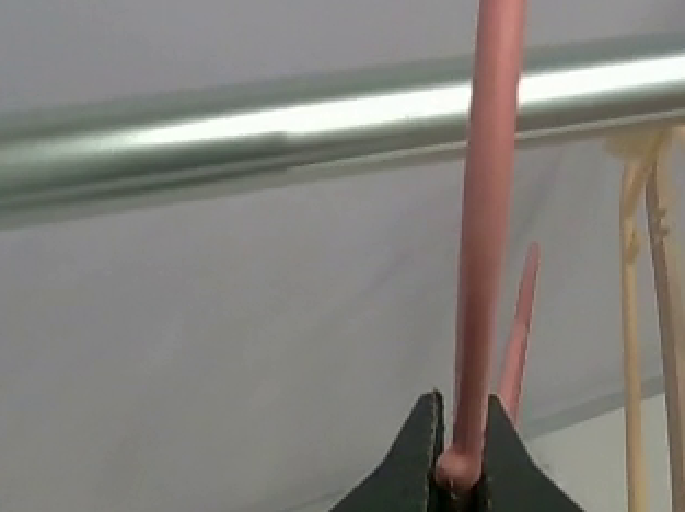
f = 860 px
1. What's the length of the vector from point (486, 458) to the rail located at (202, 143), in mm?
80 mm
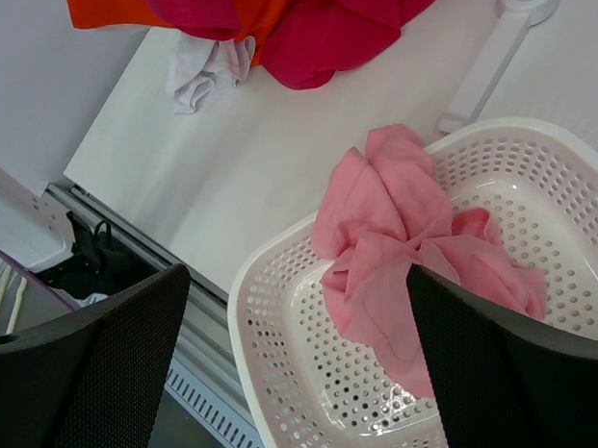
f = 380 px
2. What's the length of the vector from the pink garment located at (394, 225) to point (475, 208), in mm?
111 mm
